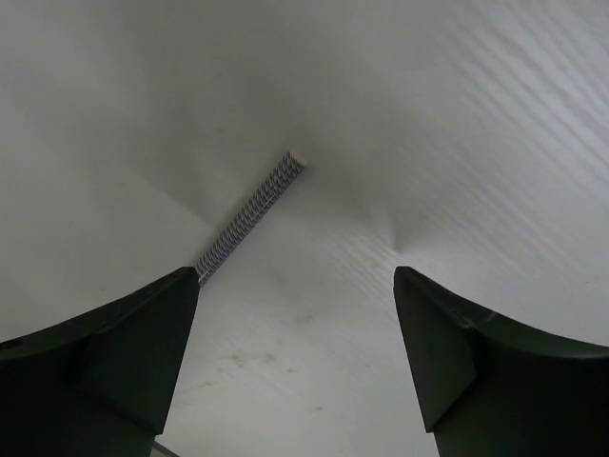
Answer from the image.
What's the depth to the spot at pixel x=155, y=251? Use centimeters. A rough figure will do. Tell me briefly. Roughly 18 centimeters.
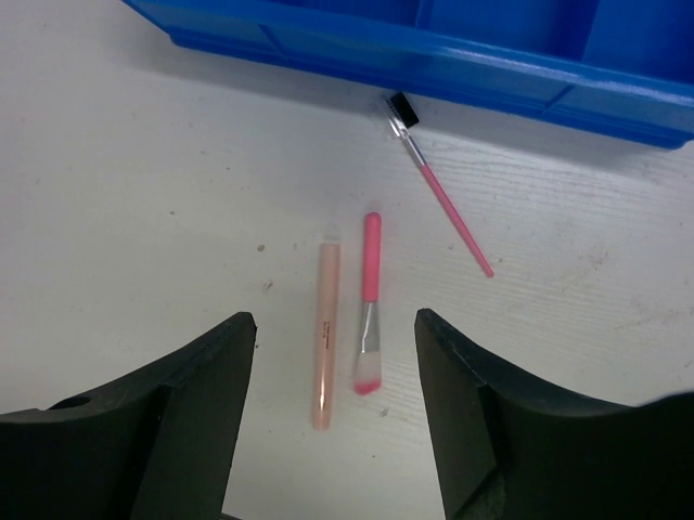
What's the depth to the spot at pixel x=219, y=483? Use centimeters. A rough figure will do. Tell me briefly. Roughly 11 centimeters.
